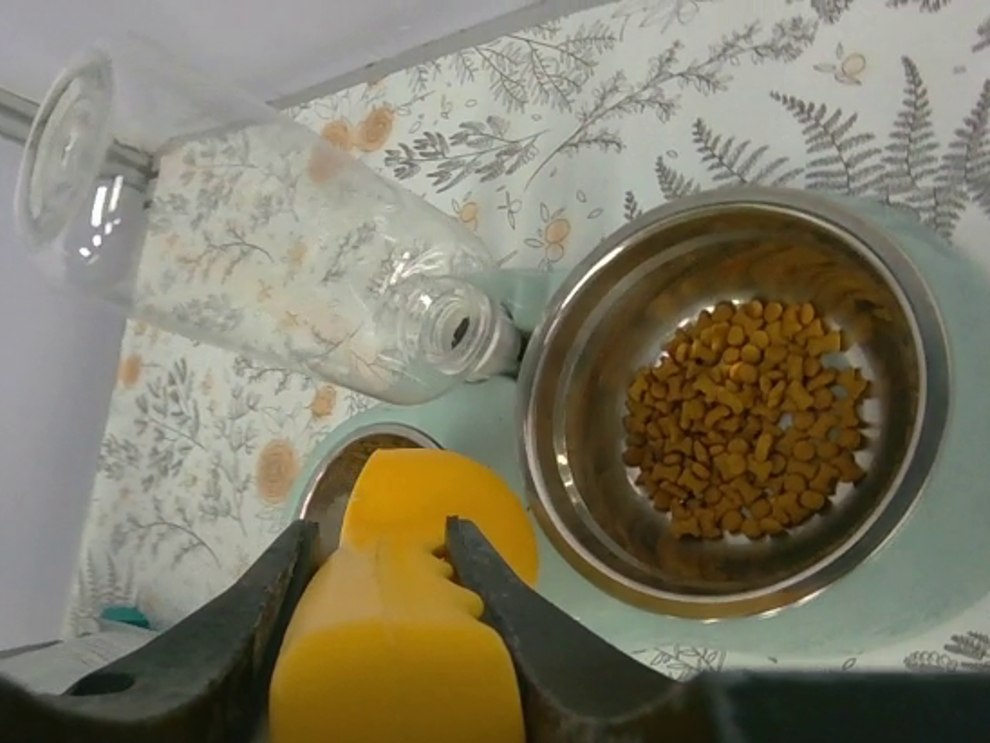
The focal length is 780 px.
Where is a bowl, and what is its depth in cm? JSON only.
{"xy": [736, 244], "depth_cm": 25.3}
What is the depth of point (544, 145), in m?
0.368
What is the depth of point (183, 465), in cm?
55.5
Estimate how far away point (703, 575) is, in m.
0.254
